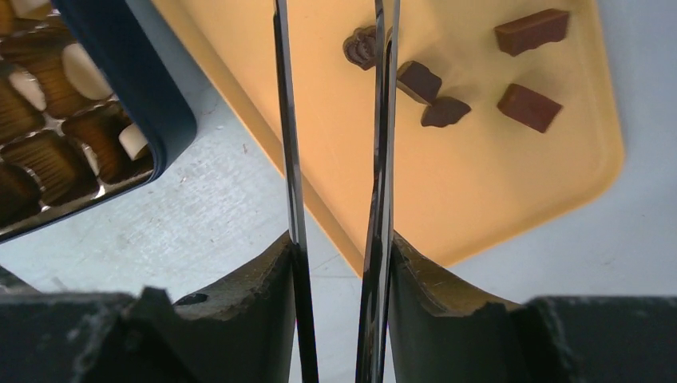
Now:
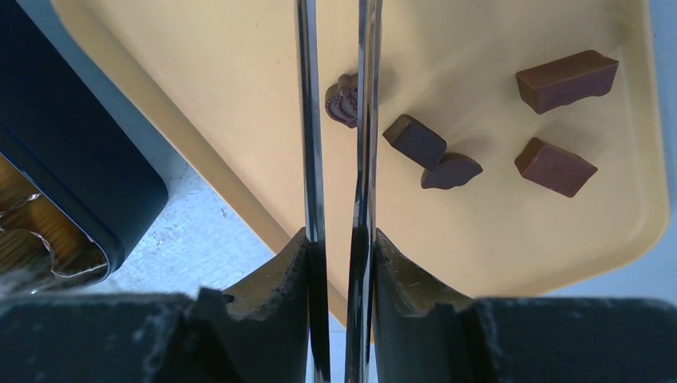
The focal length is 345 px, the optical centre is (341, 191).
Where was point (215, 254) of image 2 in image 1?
[233, 193]
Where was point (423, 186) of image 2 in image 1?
[423, 124]
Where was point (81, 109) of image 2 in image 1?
[137, 39]
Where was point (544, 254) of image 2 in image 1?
[522, 196]
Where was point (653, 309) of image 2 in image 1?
on the gripper
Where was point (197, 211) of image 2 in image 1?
[222, 147]
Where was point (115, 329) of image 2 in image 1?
on the gripper
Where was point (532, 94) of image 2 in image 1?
[507, 39]
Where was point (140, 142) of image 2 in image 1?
[179, 77]
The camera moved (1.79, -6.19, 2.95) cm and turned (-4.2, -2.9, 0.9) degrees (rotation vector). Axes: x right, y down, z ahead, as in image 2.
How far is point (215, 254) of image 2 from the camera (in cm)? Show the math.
Match in image 1: (233, 193)
Lens distortion: small
Without the rotation = (233, 193) rotated by (4.2, 2.9, -0.9) degrees = (252, 169)
Disparity in y = 169 − 254 = -85 px
Pixels from centre = 169 − 191 = -22 px
Depth = (focal length × move down − pixels from centre × move ahead) / disparity = (345 × (-6.19) − (-22) × 2.95) / (-85) = (-2135.55 − (-64.9)) / (-85) = -2070.65 / (-85) = 24.4 cm
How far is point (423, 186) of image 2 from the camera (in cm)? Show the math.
Match in image 1: (423, 124)
Lens distortion: small
Without the rotation = (423, 124) rotated by (4.2, 2.9, -0.9) degrees = (442, 95)
Disparity in y = 95 − 186 = -91 px
Pixels from centre = 95 − 191 = -96 px
Depth = (focal length × move down − pixels from centre × move ahead) / disparity = (345 × (-6.19) − (-96) × 2.95) / (-91) = (-2135.55 − (-283.2)) / (-91) = -1852.35 / (-91) = 20.4 cm
